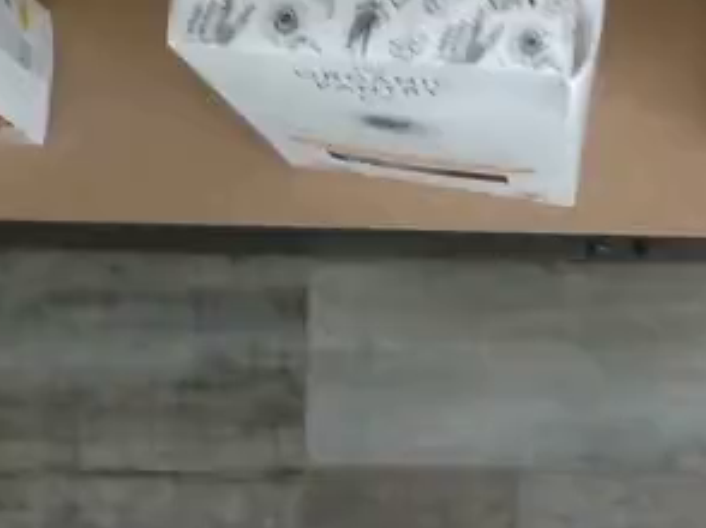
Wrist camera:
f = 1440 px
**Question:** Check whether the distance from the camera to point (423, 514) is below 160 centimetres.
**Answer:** yep

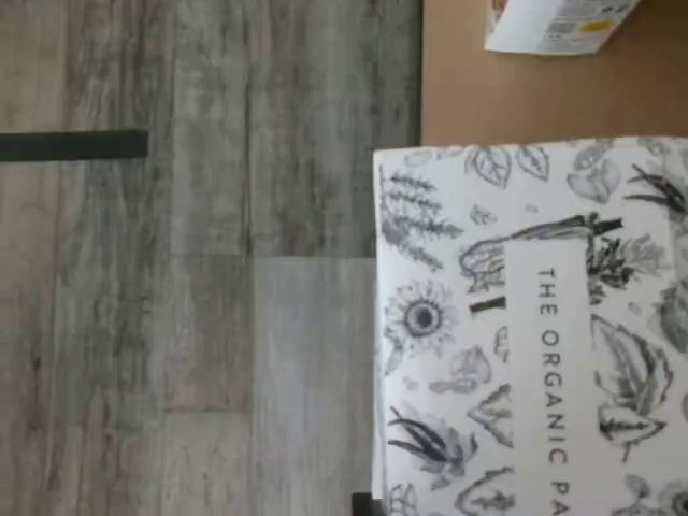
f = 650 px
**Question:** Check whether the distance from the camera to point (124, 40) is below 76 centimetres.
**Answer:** yep

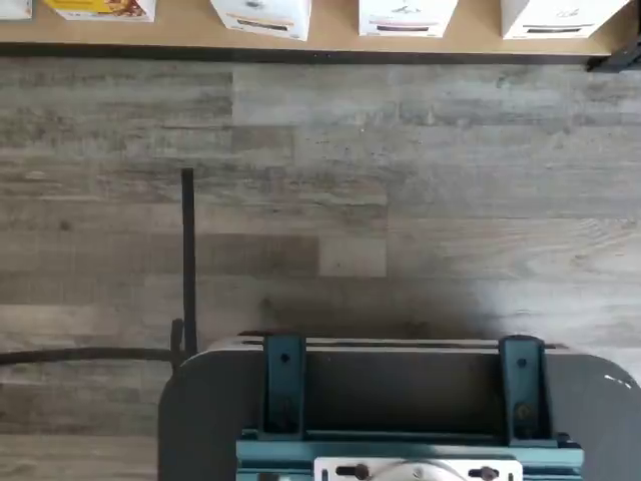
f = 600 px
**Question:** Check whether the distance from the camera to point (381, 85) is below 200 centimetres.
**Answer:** yep

